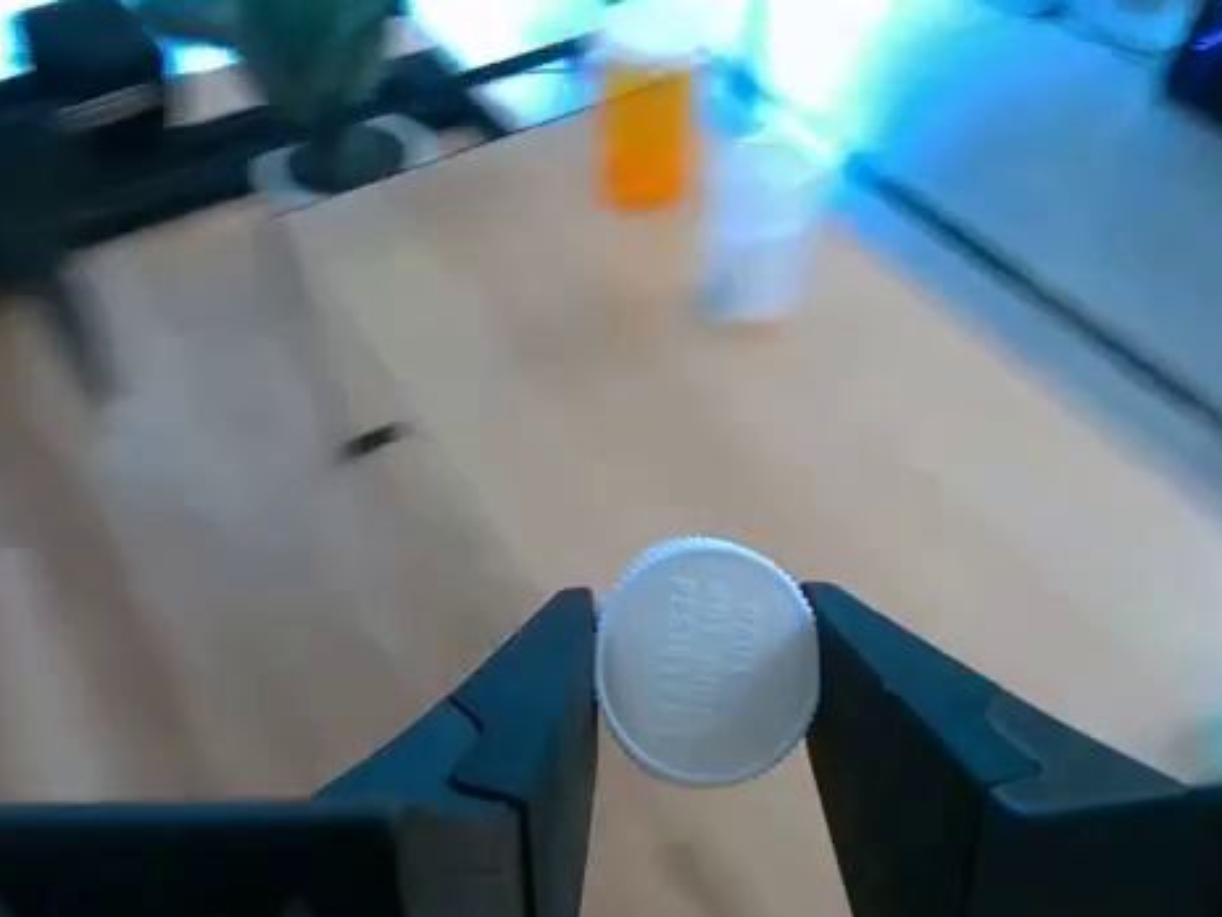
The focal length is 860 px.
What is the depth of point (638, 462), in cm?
27.4
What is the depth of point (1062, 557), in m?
0.257
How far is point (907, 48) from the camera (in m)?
2.199
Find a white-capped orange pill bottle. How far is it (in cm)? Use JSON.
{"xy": [649, 138], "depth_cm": 33.1}
